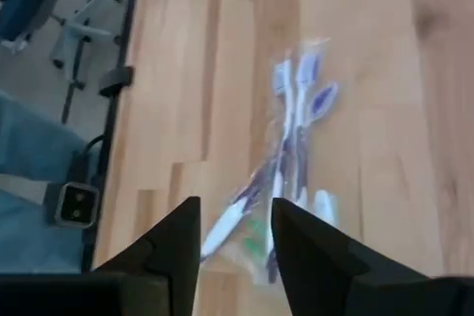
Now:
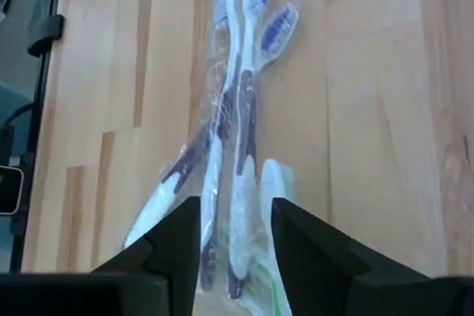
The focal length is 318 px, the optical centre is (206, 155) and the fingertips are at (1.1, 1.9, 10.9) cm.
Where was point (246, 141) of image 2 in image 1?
[302, 176]
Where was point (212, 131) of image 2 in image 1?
[275, 167]
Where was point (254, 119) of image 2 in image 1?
[307, 161]
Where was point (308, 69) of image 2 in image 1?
[345, 128]
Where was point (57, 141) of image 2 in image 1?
[127, 168]
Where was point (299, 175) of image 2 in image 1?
[341, 203]
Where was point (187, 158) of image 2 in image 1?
[253, 186]
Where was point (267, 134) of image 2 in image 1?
[315, 172]
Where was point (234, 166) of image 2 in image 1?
[293, 194]
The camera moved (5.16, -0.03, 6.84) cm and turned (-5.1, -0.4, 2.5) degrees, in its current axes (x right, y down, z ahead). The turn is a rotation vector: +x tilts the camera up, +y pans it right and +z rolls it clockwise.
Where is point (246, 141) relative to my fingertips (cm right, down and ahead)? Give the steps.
In image 1: (302, 176)
Lens distortion: small
Without the rotation = (302, 176) rotated by (5.1, 0.4, -2.5) degrees = (305, 143)
Disparity in x = 305 - 246 = 59 px
Pixels from centre = 305 - 206 = 99 px
Depth = (focal length × move right - pixels from centre × move ahead) / disparity = (318 × 5.16 - 99 × 6.84) / 59 = (1640.88 - 677.16) / 59 = 963.72 / 59 = 16.3 cm
Right of the camera = (x - centre x) × depth / focal length = (246 - 206) × 16.3 / 318 = 2.1 cm
Down from the camera = (y - centre y) × depth / focal length = (141 - 155) × 16.3 / 318 = -0.7 cm
Offset = (right, down, depth) - fingertips = (2.1, -0.7, 16.3) - (1.1, 1.9, 10.9) = (1.0, -2.6, 5.4) cm
Is that point where the fingertips would close? no
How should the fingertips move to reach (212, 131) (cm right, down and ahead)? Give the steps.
In image 1: (275, 167)
Lens distortion: small
Without the rotation = (275, 167) rotated by (5.1, 0.4, -2.5) degrees = (277, 136)
Disparity in x = 277 - 212 = 65 px
Pixels from centre = 277 - 206 = 71 px
Depth = (focal length × move right - pixels from centre × move ahead) / disparity = (318 × 5.16 - 71 × 6.84) / 65 = (1640.88 - 485.64) / 65 = 1155.24 / 65 = 17.8 cm
Right of the camera = (x - centre x) × depth / focal length = (212 - 206) × 17.8 / 318 = 0.3 cm
Down from the camera = (y - centre y) × depth / focal length = (131 - 155) × 17.8 / 318 = -1.3 cm
Offset = (right, down, depth) - fingertips = (0.3, -1.3, 17.8) - (1.1, 1.9, 10.9) = (-0.8, -3.2, 6.9) cm
Is that point where the fingertips would close? no
